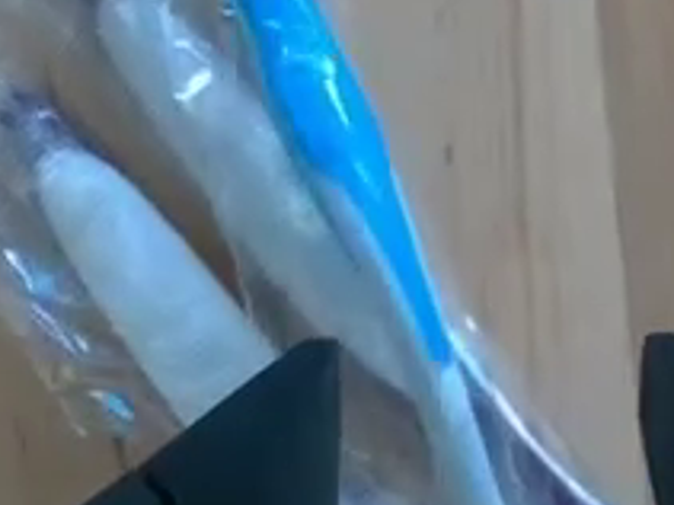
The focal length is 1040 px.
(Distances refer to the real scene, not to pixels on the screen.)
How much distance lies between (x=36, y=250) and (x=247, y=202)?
2.7 centimetres

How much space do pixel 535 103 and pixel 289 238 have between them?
1.38 inches

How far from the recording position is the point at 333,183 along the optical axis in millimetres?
118

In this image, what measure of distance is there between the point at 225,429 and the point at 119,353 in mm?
48

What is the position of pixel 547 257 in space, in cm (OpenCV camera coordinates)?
(2.6, 0.0, 12.7)

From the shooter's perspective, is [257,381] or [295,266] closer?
[257,381]

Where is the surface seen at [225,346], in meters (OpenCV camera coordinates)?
(-0.013, 0.011, 0.123)

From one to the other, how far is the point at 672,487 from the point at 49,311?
0.245ft

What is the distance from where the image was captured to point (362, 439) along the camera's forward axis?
12.3 centimetres

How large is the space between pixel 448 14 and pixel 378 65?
0.036 feet

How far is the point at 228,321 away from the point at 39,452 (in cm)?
2.7

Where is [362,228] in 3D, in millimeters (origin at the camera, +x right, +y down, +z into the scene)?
(3, -3, 118)

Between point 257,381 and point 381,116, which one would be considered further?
point 381,116

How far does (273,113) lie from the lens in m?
0.12

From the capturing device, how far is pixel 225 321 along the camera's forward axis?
124 millimetres

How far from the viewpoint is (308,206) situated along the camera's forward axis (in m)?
0.12

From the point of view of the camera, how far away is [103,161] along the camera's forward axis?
0.13m

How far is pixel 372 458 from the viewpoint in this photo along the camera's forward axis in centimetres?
12.3

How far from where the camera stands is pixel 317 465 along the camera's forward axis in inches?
3.45

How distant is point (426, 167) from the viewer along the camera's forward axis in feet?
0.42

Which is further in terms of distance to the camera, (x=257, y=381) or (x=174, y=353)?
(x=174, y=353)
